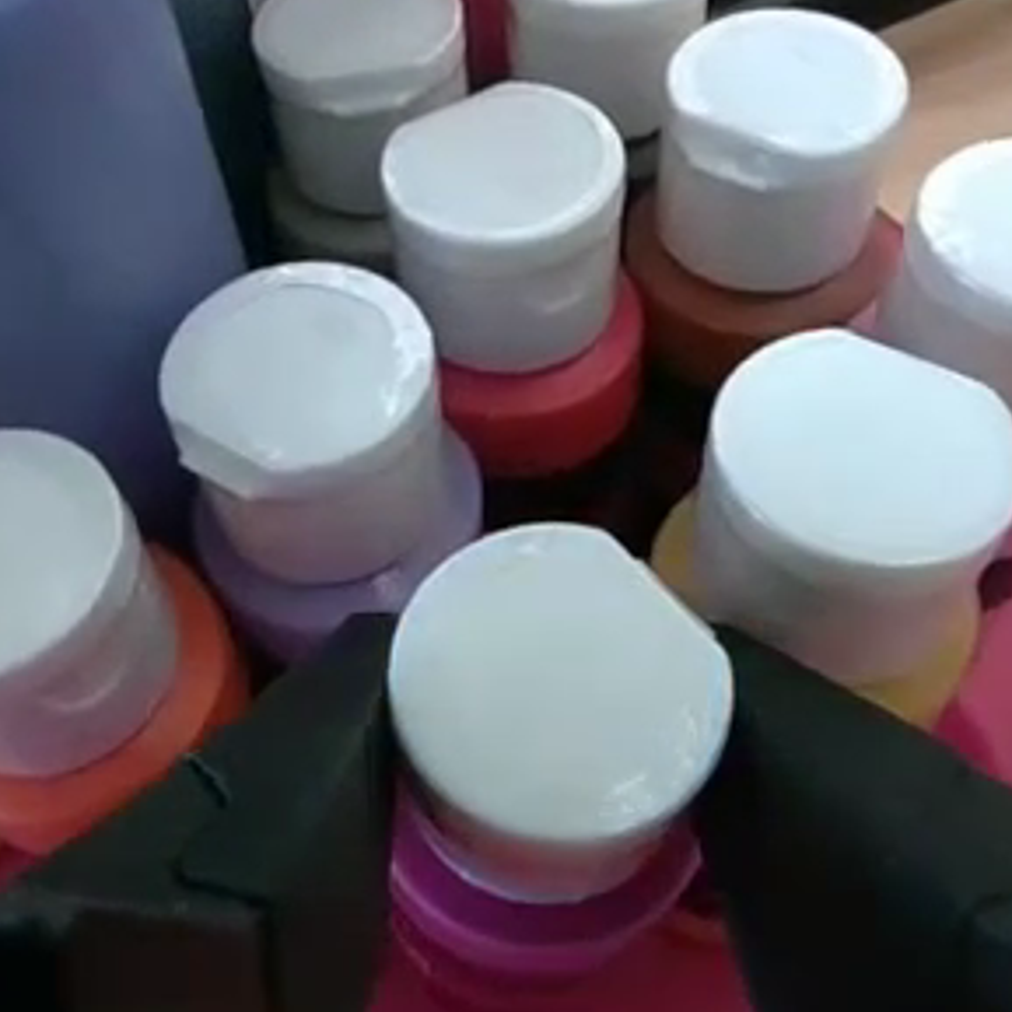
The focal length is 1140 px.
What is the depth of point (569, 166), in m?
0.123
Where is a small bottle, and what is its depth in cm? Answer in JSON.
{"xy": [362, 26], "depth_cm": 14.0}
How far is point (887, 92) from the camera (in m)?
0.126
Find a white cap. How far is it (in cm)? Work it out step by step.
Pixel: (555, 663)
Opposite edges: (422, 585), (663, 825)
Apparent size = sqrt((663 - 422)**2 + (825 - 585)**2) = 340 px
Actual size ~ 2.6 cm
Depth = focal length * actual size / apparent size = 1140 * 2.6 / 340 = 8.7 cm
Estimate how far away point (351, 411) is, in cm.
10.6
